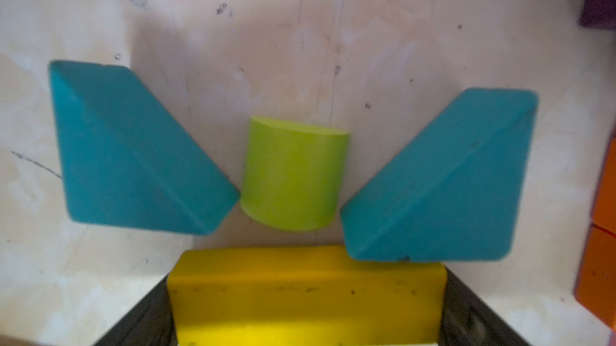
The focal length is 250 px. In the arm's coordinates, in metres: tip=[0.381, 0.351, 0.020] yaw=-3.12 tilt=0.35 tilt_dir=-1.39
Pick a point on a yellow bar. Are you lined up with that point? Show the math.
Yellow bar: pixel (308, 312)
Going straight down, the gripper lands at: (300, 287)
Gap right in the picture ~ 0.003 m
Gap up in the picture ~ 0.001 m
Picture right, in the arm's axes = (cos(yaw), sin(yaw)) = (cos(-3.12), sin(-3.12)) = (-1.000, -0.022)
Picture up, in the arm's axes = (-sin(yaw), cos(yaw)) = (0.022, -1.000)
Move = gap right * picture right + gap up * picture up = 0.003 * (-1.000, -0.022) + 0.001 * (0.022, -1.000) = (-0.003, -0.001) m
Goal = tip + move = (0.381, 0.351) + (-0.003, -0.001) = (0.378, 0.350) m
Length of the move = sqrt((-0.003)**2 + (-0.001)**2) = 0.003 m
Lined up (within 0.02 m)? 0.003 < 0.02, so yes
